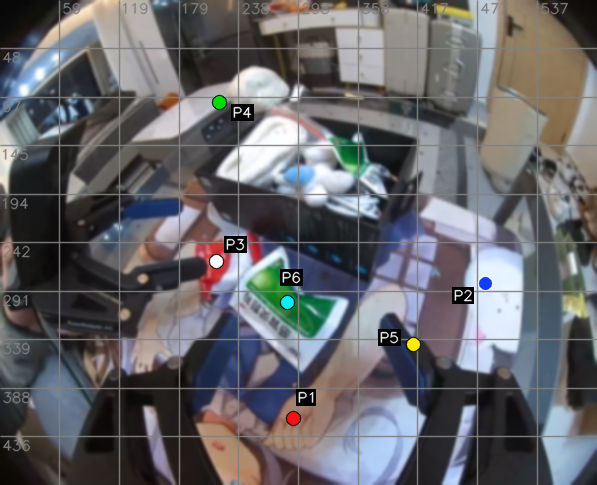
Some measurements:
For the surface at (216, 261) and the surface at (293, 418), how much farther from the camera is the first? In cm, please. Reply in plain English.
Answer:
My estimate is 4.6 cm.
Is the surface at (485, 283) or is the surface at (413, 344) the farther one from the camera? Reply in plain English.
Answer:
The surface at (485, 283) sits farther back.
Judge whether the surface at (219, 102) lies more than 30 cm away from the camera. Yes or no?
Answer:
yes
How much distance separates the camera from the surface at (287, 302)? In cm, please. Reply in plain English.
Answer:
16.3 cm.
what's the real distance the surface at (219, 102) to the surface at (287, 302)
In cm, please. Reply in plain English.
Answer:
Straight line: 96.8 cm.
